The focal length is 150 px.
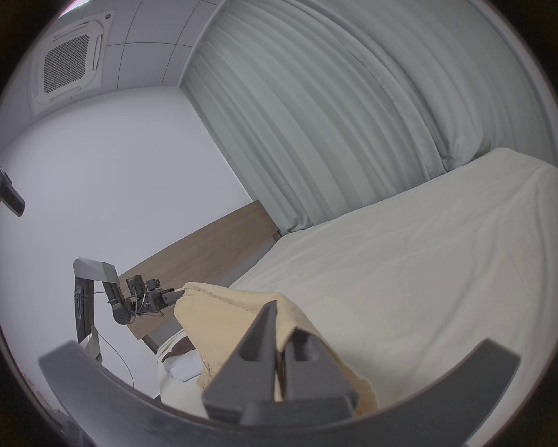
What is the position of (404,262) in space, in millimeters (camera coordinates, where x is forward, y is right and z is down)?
(353, 367, 112)

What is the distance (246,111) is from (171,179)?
35.74 inches

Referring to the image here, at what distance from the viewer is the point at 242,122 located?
125.8 cm

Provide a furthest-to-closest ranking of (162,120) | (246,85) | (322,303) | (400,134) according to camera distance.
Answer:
(162,120)
(246,85)
(400,134)
(322,303)

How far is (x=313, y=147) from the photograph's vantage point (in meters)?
1.059

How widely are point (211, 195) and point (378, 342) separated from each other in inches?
58.64

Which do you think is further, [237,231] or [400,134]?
[237,231]

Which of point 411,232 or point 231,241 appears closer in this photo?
point 411,232

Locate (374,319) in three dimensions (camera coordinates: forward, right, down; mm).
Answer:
(268, 215, 214)

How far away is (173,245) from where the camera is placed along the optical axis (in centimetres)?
93.6

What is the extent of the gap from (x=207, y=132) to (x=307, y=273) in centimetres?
183.1

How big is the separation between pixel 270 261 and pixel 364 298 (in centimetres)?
79.2

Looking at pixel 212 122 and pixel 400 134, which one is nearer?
pixel 400 134

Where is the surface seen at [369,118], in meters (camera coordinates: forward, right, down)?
(0.745, 0.575, -0.670)

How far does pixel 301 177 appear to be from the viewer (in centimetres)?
125.5

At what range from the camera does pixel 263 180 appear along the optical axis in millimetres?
1426

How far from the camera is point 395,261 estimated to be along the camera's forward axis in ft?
1.256

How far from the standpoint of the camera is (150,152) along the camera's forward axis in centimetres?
104.5

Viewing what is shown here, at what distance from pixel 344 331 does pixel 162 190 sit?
1463 mm

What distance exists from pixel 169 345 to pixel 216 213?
1.074 m

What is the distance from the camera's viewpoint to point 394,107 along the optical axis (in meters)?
0.613

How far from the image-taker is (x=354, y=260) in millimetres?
526

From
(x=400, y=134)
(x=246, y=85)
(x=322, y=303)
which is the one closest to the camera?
(x=322, y=303)
